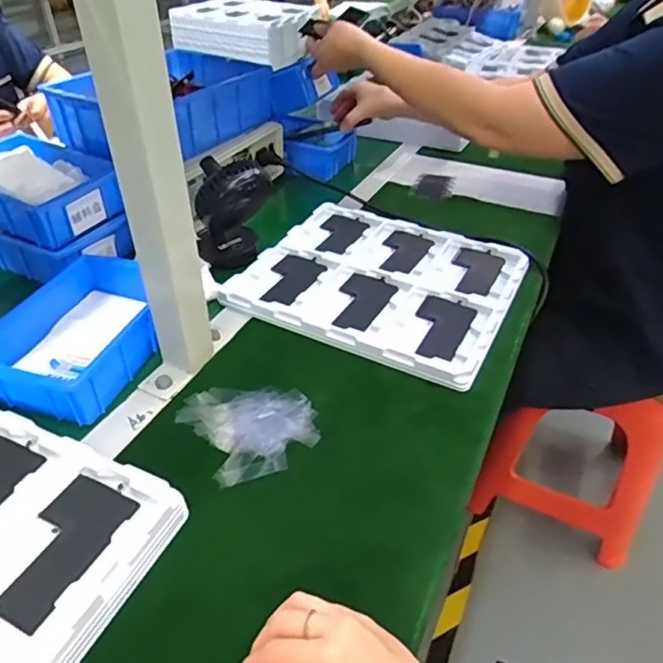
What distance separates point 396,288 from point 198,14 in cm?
113.7

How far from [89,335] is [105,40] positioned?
32.5 cm

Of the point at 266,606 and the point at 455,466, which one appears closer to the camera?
the point at 266,606

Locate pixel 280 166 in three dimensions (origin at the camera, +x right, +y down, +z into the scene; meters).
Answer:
(-0.086, -0.278, 0.913)

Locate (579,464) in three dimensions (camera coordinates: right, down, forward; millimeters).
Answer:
(673, 361, 1470)

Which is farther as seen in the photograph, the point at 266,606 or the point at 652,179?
the point at 652,179

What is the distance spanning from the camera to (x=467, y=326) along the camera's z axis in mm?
610

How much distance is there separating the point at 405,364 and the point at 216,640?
309mm

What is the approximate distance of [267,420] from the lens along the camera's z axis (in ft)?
1.72

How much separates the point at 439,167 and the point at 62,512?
83.0 cm

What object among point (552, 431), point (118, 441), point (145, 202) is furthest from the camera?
point (552, 431)

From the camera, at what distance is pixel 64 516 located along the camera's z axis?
0.41m

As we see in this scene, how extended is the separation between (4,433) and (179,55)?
70.5 cm

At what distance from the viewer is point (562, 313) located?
2.937ft

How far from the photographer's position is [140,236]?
471 millimetres

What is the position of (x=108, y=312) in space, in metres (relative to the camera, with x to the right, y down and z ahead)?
(-0.259, -0.022, 0.631)

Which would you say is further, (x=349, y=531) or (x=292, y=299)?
(x=292, y=299)

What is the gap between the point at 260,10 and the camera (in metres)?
1.48

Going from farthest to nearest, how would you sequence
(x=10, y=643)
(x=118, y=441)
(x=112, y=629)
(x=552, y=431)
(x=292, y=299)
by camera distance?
(x=552, y=431), (x=292, y=299), (x=118, y=441), (x=112, y=629), (x=10, y=643)

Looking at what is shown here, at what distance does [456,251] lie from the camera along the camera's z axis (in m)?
0.74

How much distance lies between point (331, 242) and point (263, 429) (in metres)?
0.33

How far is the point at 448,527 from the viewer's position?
43.5cm

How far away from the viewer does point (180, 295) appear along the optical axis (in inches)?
19.96
